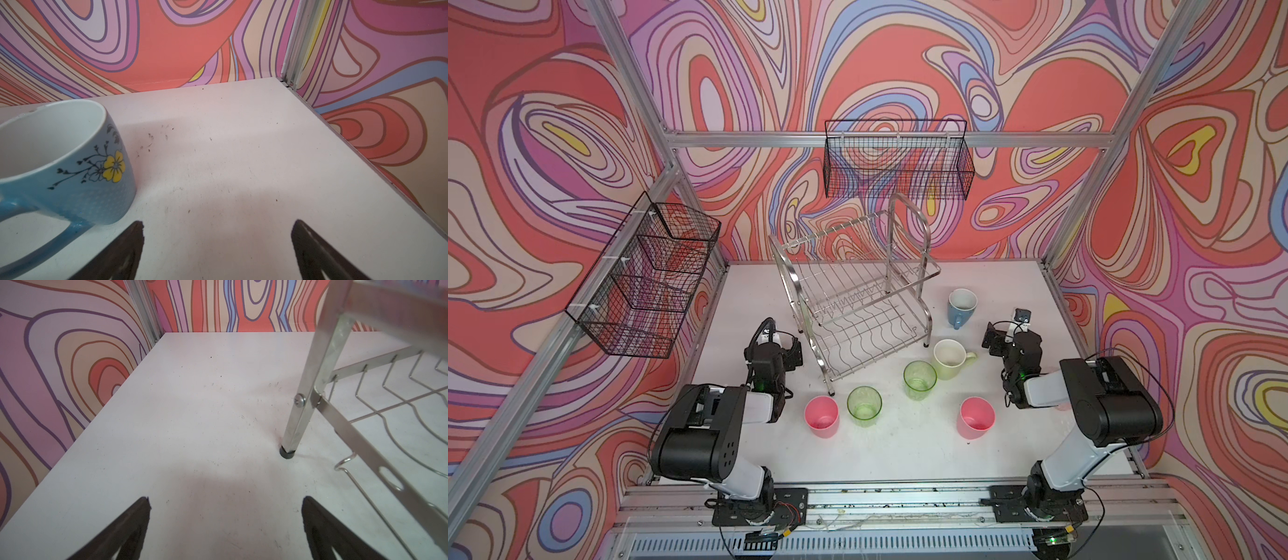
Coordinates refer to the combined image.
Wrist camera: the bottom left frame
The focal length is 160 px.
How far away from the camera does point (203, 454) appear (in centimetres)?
19.2

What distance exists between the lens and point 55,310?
236 millimetres

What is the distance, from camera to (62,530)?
155mm

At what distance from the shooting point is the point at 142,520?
8.8cm

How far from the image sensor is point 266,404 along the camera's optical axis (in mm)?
230

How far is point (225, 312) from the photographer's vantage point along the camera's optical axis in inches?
15.26

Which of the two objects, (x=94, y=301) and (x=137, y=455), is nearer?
(x=137, y=455)

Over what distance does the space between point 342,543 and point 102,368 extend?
411 millimetres

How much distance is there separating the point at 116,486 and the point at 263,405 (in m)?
0.206

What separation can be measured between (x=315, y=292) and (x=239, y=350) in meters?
0.199

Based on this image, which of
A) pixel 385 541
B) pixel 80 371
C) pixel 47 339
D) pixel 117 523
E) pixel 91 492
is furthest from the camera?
pixel 80 371

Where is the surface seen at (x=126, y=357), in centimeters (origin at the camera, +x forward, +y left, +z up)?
(36.9, 23.3, 13.1)

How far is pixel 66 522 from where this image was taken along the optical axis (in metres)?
0.159

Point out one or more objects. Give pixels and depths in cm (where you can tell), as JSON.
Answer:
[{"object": "shiny silver wire dish rack", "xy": [312, 381]}, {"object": "scuffed white tabletop", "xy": [193, 425], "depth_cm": 22.0}]

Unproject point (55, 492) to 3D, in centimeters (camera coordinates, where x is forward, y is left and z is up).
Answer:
(17.9, 19.4, -8.0)

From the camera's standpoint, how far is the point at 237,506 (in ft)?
0.503

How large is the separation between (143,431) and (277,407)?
0.634 ft

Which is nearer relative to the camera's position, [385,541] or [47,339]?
[385,541]
